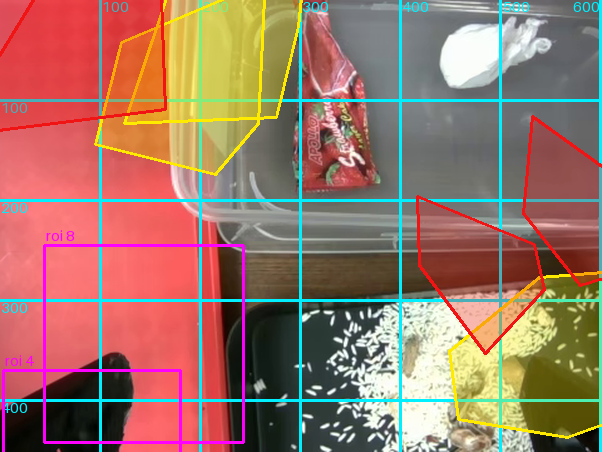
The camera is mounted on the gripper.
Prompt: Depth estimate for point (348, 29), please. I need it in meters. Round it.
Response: 0.29 meters

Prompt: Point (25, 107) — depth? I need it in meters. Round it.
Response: 0.28 meters

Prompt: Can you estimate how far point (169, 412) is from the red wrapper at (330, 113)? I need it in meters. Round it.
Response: 0.21 meters

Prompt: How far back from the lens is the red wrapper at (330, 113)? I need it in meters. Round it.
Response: 0.27 meters

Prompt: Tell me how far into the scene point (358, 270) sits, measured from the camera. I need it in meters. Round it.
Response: 0.27 meters

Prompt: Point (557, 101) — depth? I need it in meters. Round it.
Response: 0.29 meters

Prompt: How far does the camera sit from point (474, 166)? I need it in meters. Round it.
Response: 0.28 meters

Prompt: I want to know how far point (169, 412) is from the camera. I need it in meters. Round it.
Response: 0.26 meters

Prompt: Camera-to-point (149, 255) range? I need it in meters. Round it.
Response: 0.27 meters

